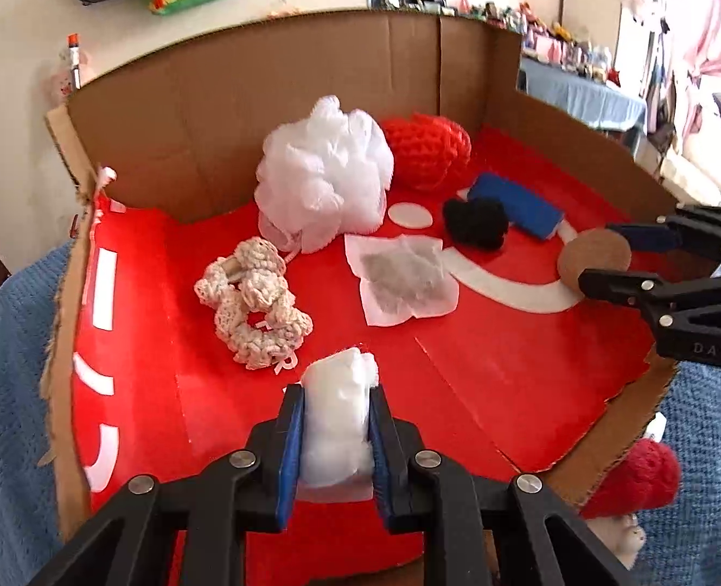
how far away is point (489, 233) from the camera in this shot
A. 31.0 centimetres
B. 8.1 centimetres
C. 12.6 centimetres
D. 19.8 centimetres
D. 19.8 centimetres
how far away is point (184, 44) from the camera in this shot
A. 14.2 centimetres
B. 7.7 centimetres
A. 14.2 centimetres
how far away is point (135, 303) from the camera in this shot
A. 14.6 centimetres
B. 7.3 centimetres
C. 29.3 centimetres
A. 14.6 centimetres
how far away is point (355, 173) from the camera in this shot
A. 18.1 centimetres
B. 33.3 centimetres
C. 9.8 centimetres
A. 18.1 centimetres
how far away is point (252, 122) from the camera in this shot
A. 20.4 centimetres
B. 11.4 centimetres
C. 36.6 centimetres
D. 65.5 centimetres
A. 20.4 centimetres
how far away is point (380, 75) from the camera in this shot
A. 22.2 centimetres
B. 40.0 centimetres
A. 22.2 centimetres
